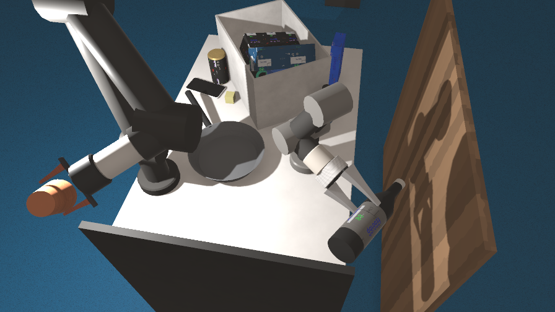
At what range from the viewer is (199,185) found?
1.150m

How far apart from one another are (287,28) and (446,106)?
0.694m

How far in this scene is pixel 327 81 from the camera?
124.8 cm

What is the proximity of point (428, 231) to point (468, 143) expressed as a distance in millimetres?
298

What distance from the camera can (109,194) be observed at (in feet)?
6.105

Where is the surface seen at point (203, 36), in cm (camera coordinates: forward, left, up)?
(266.7, 52.3, 84.7)

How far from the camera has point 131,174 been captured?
1.931 m

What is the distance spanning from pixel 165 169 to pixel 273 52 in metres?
0.489

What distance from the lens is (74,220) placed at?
177.5 centimetres

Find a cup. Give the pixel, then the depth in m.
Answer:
(52, 199), 0.674 m

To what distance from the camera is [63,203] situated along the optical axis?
704 mm

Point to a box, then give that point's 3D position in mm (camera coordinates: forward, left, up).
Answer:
(280,56), at (1195, -11, 315)

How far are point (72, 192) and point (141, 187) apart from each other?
1.231 ft

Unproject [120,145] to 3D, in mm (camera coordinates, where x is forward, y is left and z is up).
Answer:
(700, 291, 20)

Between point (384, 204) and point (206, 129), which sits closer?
point (384, 204)

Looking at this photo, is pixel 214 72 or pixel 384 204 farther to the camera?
pixel 214 72

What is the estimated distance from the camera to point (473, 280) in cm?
156.6

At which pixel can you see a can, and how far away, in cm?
(218, 66), 136.0 cm

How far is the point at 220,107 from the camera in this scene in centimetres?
135.7

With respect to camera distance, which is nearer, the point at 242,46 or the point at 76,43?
the point at 76,43
